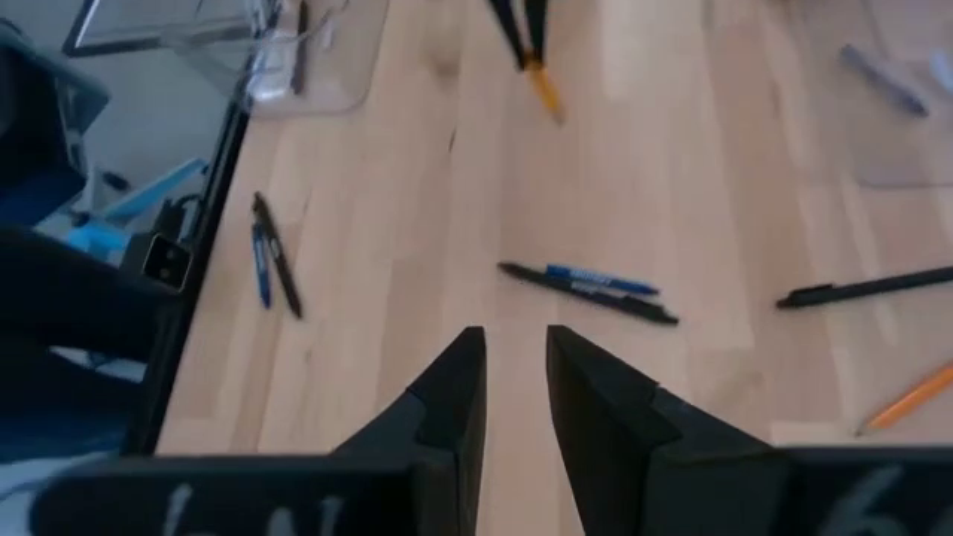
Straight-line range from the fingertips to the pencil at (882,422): 33.7 cm.
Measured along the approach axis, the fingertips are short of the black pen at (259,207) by 36.0 cm.
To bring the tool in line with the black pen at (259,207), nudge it left.
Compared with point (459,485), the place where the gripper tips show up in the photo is higher.
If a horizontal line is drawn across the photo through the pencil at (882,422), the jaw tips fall above it.
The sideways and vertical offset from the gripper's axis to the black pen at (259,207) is 21.9 cm left and 5.6 cm down.
